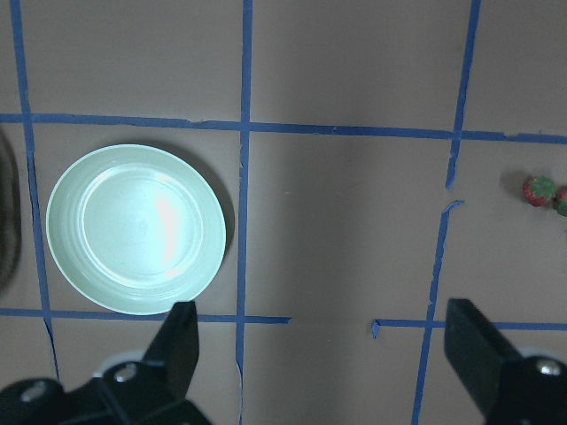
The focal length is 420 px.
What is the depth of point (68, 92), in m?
0.442
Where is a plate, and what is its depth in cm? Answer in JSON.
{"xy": [136, 230], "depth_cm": 47.8}
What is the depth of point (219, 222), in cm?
46.7
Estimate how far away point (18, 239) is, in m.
0.481
